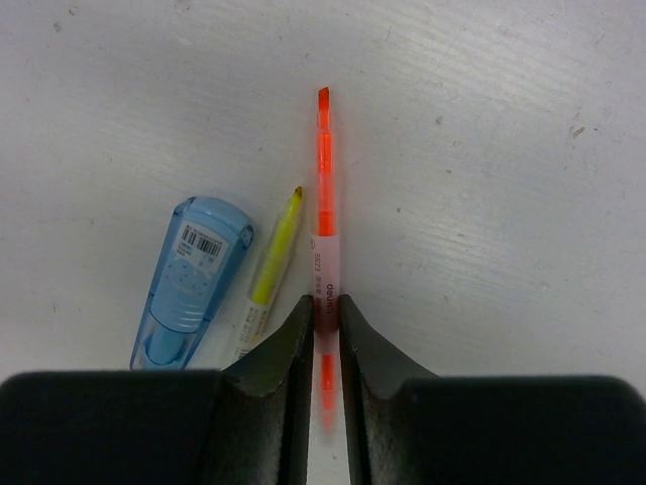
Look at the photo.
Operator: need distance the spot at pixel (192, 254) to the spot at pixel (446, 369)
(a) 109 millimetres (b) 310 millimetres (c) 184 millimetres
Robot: (a)
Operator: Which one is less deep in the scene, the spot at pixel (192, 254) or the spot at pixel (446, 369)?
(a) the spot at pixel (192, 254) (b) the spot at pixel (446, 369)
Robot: (a)
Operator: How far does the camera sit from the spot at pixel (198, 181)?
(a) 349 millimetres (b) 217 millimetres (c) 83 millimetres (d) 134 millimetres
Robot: (d)
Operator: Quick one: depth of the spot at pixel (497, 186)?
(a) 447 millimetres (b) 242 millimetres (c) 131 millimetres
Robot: (c)
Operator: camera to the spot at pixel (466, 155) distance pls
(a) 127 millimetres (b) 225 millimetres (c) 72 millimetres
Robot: (a)
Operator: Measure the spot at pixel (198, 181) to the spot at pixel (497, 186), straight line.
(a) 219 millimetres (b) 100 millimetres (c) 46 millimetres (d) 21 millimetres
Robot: (b)
